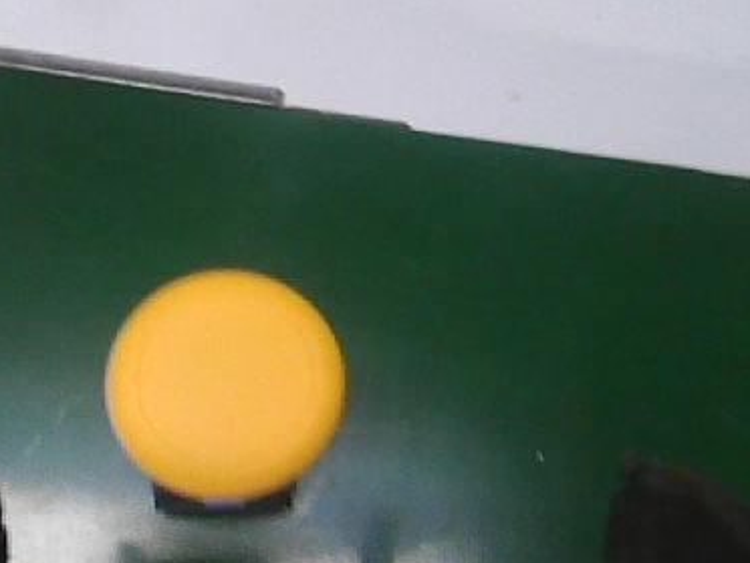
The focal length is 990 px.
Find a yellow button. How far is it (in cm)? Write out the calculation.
Position in the image: (224, 374)
Edge pixels: (224, 271), (224, 501)
Span in the image = 501 - 271 = 230 px
Real span ≈ 3.9 cm
Depth = focal length * real span / span in the image = 990 * 3.9 / 230 = 16.8 cm
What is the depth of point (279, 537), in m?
0.227
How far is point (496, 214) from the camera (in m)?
0.247
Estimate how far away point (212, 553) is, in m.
0.225
